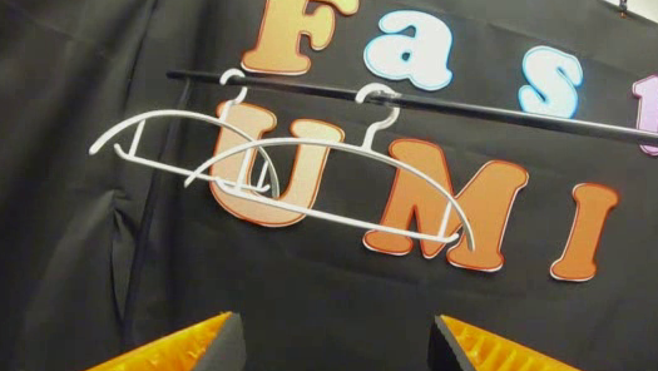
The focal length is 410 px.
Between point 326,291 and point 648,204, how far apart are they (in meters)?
0.875

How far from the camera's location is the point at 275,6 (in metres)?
0.948

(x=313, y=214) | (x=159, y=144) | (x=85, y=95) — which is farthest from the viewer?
(x=159, y=144)

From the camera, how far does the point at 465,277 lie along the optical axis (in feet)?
2.877

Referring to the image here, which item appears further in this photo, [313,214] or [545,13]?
[545,13]

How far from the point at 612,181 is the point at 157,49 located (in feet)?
4.141

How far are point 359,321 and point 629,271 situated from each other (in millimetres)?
723

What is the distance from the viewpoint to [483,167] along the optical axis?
2.813ft

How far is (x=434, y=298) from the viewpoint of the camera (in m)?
0.883

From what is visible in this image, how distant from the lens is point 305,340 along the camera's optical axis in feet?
3.024

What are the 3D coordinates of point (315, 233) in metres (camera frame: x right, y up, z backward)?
(-0.033, -0.130, -0.935)

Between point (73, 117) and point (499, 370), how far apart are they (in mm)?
922

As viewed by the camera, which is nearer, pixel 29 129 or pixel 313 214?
pixel 313 214

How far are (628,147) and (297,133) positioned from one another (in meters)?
0.858

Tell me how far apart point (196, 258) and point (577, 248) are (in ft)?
3.169

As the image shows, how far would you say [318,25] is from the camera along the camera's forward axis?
0.937 metres

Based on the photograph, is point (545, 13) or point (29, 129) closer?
point (29, 129)

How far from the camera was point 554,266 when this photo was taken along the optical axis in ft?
2.826

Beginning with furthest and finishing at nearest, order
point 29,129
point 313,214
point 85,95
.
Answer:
point 85,95 → point 29,129 → point 313,214

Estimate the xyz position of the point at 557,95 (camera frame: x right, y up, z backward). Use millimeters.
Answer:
(584, 244, -880)

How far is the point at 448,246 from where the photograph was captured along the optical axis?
880mm

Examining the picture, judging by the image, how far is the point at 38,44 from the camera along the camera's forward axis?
1.883 feet

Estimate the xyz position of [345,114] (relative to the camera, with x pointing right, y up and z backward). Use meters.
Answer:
(0.037, 0.181, -0.892)
